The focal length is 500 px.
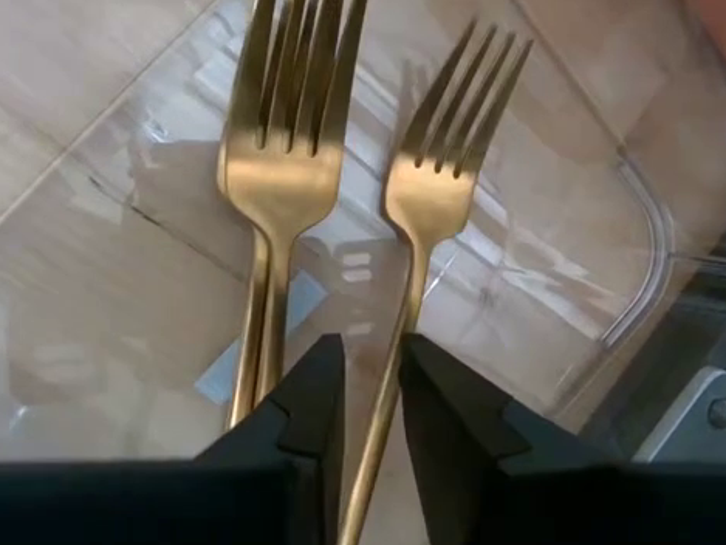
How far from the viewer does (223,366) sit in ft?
0.410

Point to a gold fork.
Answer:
(412,291)

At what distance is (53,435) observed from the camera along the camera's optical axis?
0.116 meters

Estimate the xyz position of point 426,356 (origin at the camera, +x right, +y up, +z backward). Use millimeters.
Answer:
(11, -15, -93)

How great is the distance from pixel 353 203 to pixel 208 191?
0.036 metres

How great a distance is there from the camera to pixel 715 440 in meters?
0.147

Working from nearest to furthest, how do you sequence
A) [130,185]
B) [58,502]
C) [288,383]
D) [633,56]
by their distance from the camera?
1. [58,502]
2. [288,383]
3. [130,185]
4. [633,56]

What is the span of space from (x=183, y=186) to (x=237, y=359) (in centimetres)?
4.4

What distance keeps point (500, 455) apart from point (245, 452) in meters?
0.031

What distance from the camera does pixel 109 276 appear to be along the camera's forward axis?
11.5 cm

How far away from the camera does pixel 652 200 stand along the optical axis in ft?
0.515

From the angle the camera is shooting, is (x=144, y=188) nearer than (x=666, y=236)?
Yes

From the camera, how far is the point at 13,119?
0.105m

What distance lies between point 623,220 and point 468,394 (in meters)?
0.105

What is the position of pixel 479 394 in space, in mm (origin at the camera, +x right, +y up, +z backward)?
(17, -18, -77)

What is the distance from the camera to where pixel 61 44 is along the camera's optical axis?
0.106 meters

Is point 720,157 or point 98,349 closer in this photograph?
point 98,349

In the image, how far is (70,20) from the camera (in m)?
0.106
